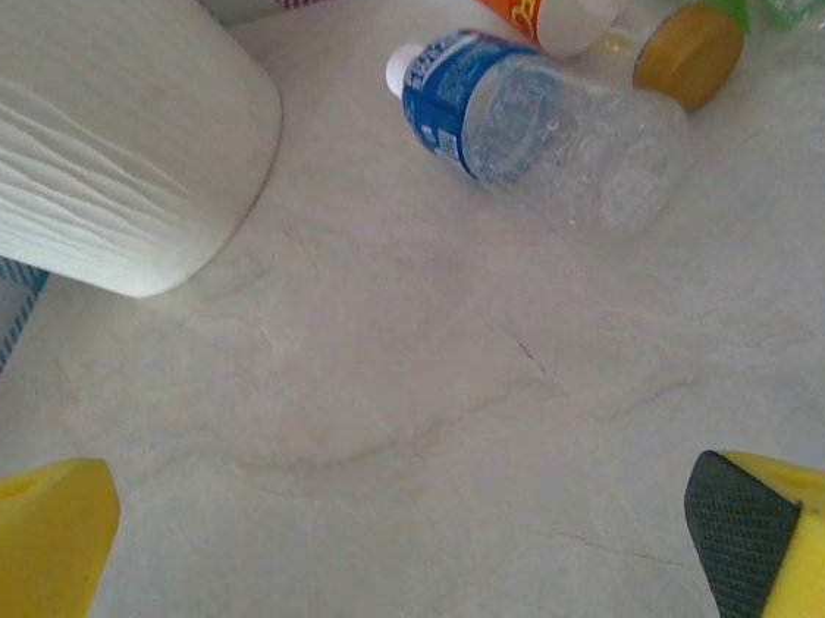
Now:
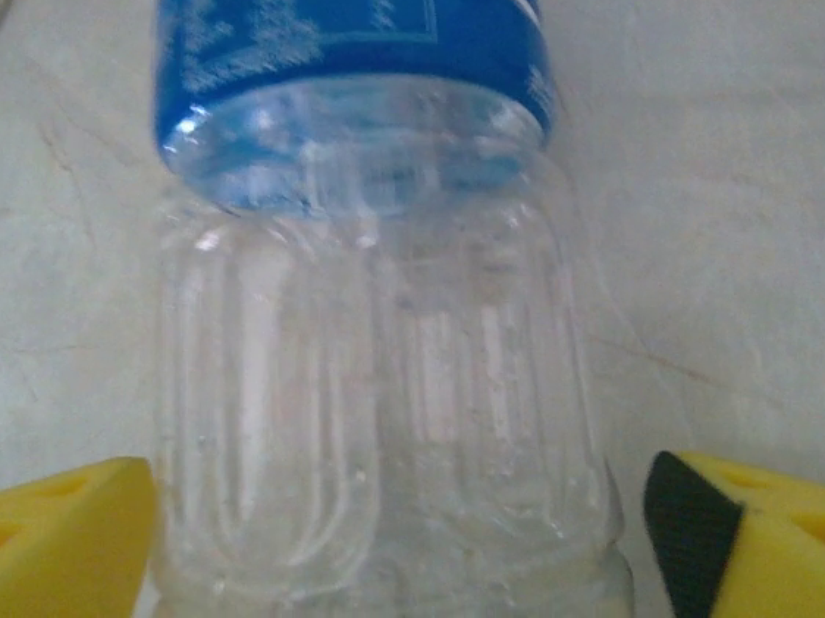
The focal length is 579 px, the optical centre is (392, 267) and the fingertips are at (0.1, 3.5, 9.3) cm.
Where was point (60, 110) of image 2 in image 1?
[294, 220]
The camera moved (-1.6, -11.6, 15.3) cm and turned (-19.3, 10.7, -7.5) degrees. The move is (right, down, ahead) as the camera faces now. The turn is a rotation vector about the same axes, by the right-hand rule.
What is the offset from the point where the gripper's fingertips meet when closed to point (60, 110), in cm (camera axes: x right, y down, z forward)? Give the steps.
Same point in image 1: (294, 220)
Lens distortion: small
Corrected for the turn = (294, 220) rotated by (19.3, -10.7, 7.5) degrees = (184, -22)
Shift in y = -22 - 110 = -132 px
Pixels from centre = -22 - 267 = -289 px
Depth = (focal length * move down - pixels from centre * move ahead) / shift = (579 * (-11.6) - (-289) * 15.3) / (-132) = (-6716.4 - (-4421.7)) / (-132) = -2294.7 / (-132) = 17.4 cm
Right of the camera = (x - centre x) * depth / focal length = (60 - 392) * 17.4 / 579 = -10.0 cm
Down from the camera = (y - centre y) * depth / focal length = (110 - 267) * 17.4 / 579 = -4.7 cm
Offset = (right, down, depth) - fingertips = (-10.0, -4.7, 17.4) - (0.1, 3.5, 9.3) = (-10.1, -8.2, 8.1) cm
Is that point where the fingertips would close? no
